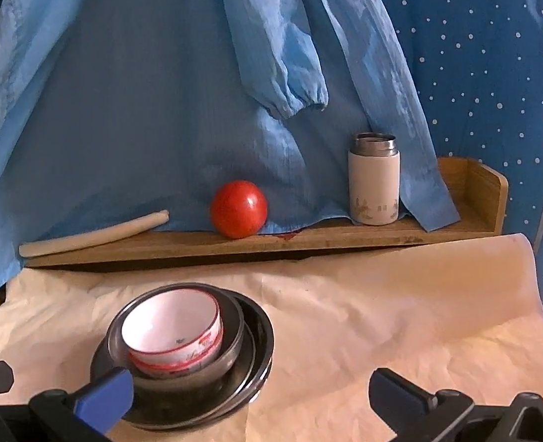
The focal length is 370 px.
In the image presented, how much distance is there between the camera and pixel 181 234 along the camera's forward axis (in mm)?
470

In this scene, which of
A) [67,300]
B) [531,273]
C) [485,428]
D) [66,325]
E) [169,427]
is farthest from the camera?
[67,300]

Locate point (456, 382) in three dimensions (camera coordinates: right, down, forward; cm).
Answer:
(16.8, 13.6, 27.7)

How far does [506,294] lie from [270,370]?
11.48 inches

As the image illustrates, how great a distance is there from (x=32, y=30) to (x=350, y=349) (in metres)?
0.443

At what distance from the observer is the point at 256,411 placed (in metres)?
0.271

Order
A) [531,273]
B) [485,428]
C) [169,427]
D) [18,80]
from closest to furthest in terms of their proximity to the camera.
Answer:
1. [485,428]
2. [169,427]
3. [18,80]
4. [531,273]

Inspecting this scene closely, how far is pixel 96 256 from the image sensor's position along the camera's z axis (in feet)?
1.461

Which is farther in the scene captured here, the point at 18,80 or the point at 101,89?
the point at 101,89

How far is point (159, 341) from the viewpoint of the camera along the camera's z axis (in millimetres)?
277

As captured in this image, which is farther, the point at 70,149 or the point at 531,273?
the point at 70,149

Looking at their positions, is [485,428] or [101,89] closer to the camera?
[485,428]

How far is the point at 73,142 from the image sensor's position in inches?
17.27

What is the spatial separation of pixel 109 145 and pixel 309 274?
12.17 inches

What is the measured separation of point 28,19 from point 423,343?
0.495 meters

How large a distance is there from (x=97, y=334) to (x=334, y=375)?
270 mm

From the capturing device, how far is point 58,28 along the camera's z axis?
307 mm

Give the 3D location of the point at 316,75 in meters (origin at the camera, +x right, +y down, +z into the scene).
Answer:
(0.048, -0.153, 0.365)

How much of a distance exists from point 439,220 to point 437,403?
1.259ft

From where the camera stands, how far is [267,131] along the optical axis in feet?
1.395

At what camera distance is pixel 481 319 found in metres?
0.350

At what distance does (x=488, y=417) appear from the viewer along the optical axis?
71mm

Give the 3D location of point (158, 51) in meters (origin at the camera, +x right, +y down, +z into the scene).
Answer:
(-0.133, -0.213, 0.407)
